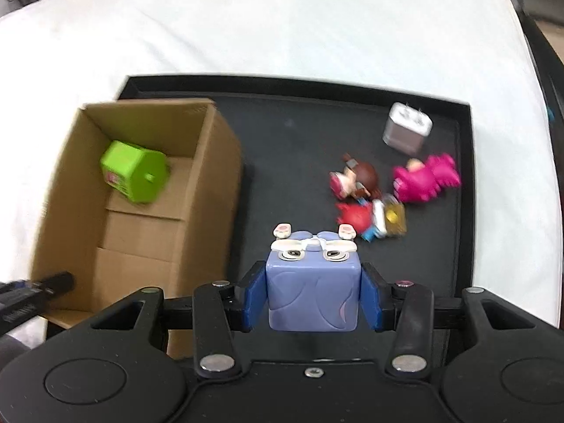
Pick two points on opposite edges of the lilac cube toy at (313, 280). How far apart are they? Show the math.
Physical size ≈ 4.1 cm
Opposite edges: (313, 331), (314, 234)
Apparent size = √((314 - 313)² + (331 - 234)²) = 97 px
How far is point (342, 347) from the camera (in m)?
0.26
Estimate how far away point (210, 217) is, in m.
0.23
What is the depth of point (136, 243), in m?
0.28
